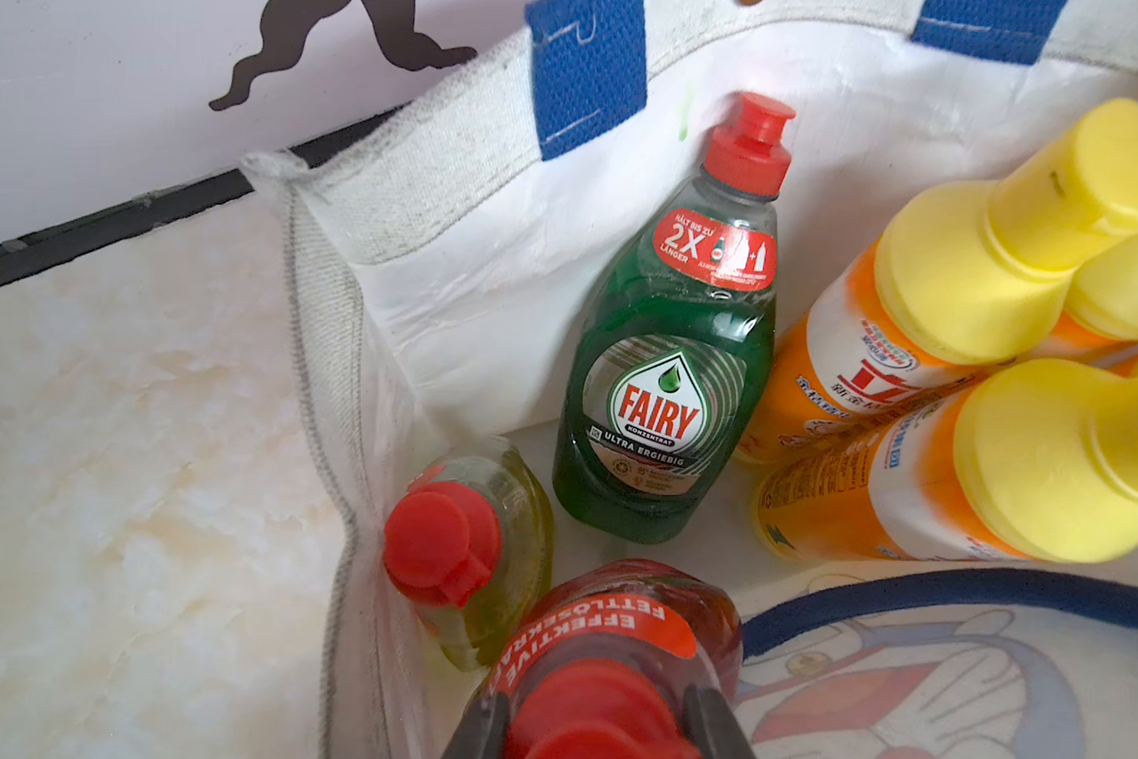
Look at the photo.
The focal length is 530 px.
<question>Edge to edge, how wide is the dark green bottle?
A) 0.148 m
B) 0.041 m
C) 0.078 m</question>
<answer>C</answer>
<question>From the camera, how far is the dark green bottle?
A) 0.214 m
B) 0.051 m
C) 0.104 m</question>
<answer>A</answer>
<question>How long is the dark green bottle, measured along its longest visible side?
A) 0.189 m
B) 0.318 m</question>
<answer>A</answer>
<question>Estimate the distance from the camera to the bag.
A) 0.064 m
B) 0.296 m
C) 0.137 m
D) 0.029 m</question>
<answer>C</answer>
